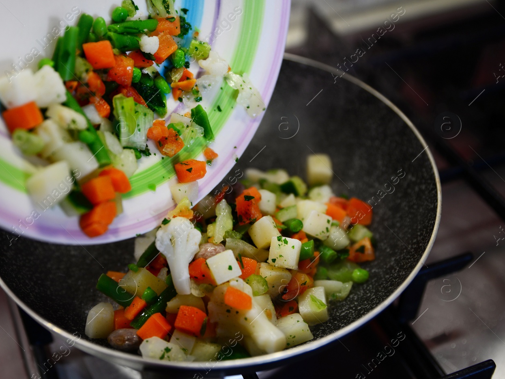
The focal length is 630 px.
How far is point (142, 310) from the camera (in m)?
0.359
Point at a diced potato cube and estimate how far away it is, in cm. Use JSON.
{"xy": [141, 282], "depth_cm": 36.6}
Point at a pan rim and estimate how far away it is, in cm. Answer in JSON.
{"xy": [265, 358], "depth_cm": 29.6}
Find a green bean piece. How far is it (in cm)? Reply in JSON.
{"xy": [97, 141], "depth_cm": 32.0}
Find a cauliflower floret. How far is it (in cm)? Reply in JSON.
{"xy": [178, 250], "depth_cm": 34.0}
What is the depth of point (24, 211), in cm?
30.3
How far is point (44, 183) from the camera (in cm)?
29.5
